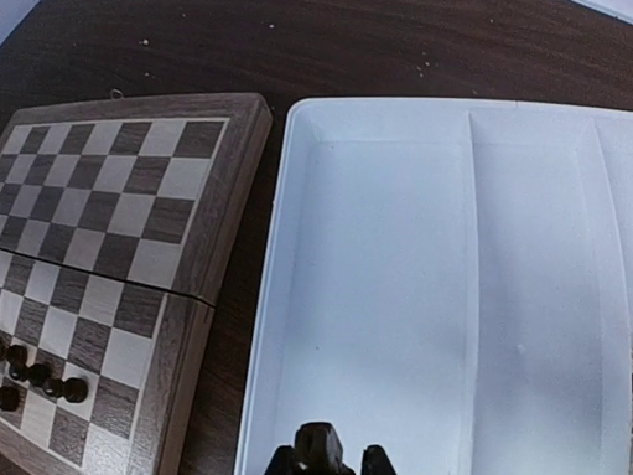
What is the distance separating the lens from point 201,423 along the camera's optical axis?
221mm

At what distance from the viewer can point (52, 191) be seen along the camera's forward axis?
283 millimetres

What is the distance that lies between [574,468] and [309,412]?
0.482 feet

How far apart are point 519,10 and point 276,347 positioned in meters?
0.332

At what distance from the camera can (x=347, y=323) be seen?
22.5cm

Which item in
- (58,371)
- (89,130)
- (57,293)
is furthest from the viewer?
(89,130)

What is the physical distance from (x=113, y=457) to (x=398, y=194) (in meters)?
0.228

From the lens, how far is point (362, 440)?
19.8 cm

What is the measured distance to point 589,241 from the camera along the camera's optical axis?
21.1cm

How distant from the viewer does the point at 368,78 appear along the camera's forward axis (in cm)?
29.3

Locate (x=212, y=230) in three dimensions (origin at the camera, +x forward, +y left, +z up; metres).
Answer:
(0.239, 0.060, 0.004)

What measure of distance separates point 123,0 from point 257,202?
0.372 metres

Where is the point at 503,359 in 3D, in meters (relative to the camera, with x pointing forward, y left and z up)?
(0.200, -0.098, -0.064)

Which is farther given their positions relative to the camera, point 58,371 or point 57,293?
point 57,293

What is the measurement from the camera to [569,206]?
0.222m

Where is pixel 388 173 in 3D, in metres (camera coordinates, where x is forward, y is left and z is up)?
(0.256, -0.044, 0.040)

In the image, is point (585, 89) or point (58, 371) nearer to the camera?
point (58, 371)

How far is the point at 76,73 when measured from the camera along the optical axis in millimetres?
383

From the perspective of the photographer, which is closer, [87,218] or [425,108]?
[425,108]

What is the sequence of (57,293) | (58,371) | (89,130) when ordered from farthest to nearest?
(89,130), (57,293), (58,371)

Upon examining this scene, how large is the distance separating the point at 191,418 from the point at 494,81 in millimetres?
302

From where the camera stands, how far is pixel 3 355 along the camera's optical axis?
235mm

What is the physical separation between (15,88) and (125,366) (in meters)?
0.421
